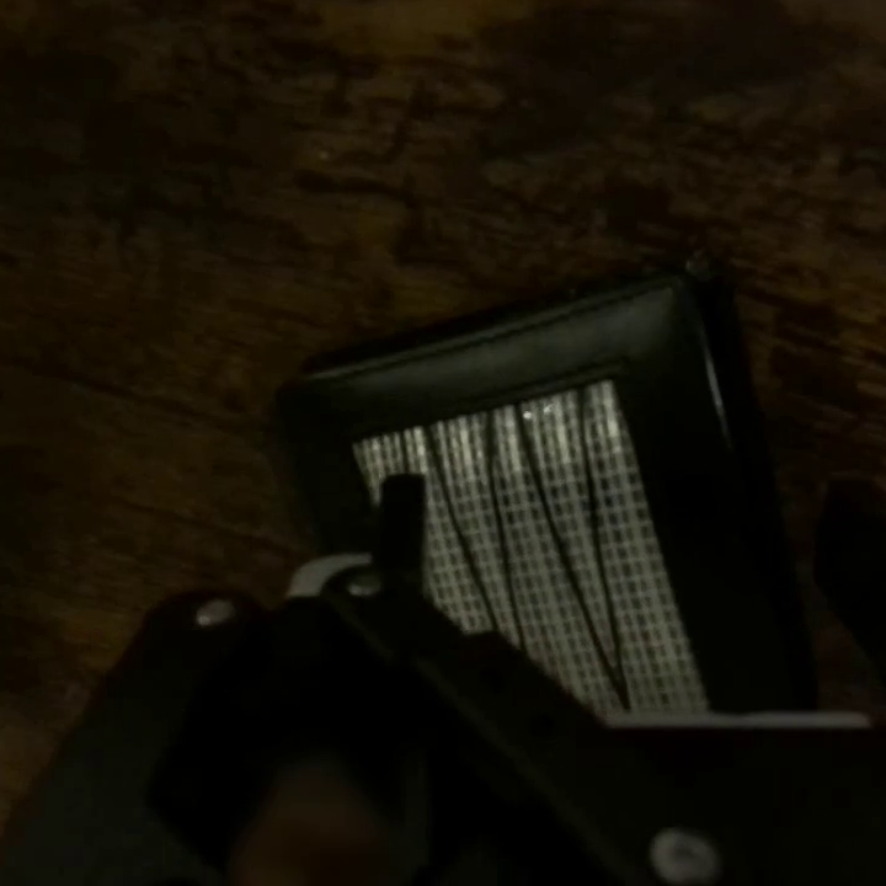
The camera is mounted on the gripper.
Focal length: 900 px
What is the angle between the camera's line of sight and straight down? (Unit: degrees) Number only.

19

